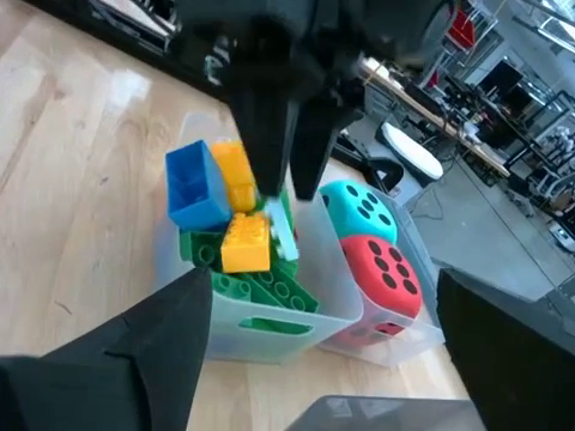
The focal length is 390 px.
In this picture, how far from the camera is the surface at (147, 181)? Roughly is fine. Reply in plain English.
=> In this image, the depth of the surface at (147, 181) is roughly 14 inches.
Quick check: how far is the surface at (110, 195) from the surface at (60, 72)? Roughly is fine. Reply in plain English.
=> The 3D distance between the surface at (110, 195) and the surface at (60, 72) comes to 7 inches.
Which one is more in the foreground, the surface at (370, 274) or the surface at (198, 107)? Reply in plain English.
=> The surface at (370, 274) and the surface at (198, 107) differ in depth, and the closer of them is the surface at (370, 274).
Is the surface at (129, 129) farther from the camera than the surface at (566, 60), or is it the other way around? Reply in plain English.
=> Comparing the surface at (566, 60) and the surface at (129, 129), the more distant object is the surface at (566, 60).
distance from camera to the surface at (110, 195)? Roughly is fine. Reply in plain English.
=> Relative to the camera, the surface at (110, 195) sits at a depth of 13 inches.
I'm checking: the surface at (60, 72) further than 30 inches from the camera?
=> no
